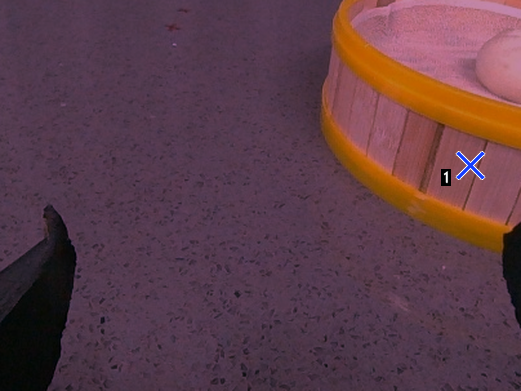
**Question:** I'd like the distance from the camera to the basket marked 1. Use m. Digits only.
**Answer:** 0.218

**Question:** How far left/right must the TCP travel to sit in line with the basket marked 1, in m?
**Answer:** 0.090 right

